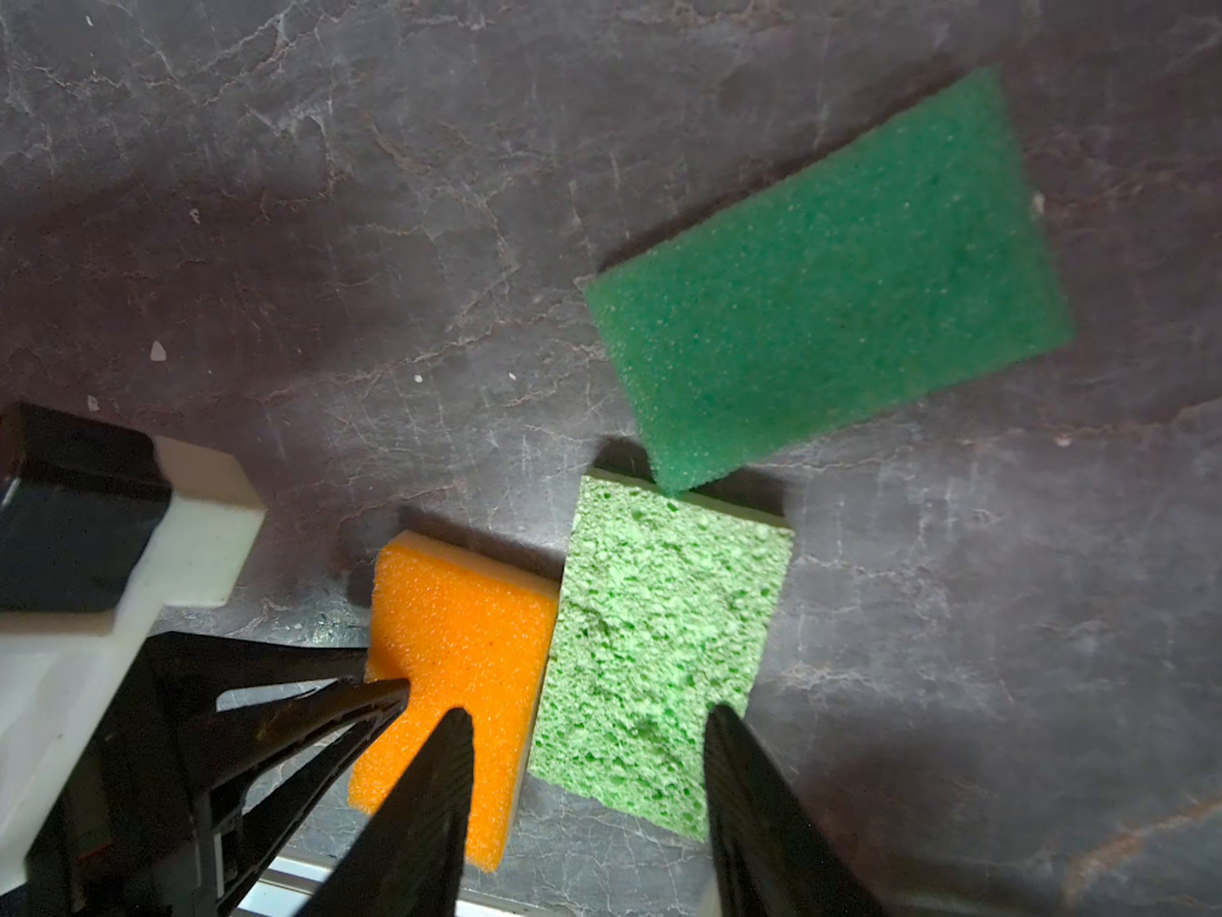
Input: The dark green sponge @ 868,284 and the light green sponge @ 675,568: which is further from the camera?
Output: the light green sponge
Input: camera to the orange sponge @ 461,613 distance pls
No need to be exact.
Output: around 19 cm
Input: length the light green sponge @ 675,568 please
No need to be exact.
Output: around 12 cm
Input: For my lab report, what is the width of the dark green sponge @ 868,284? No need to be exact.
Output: around 7 cm
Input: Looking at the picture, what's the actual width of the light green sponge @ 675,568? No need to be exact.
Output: around 7 cm
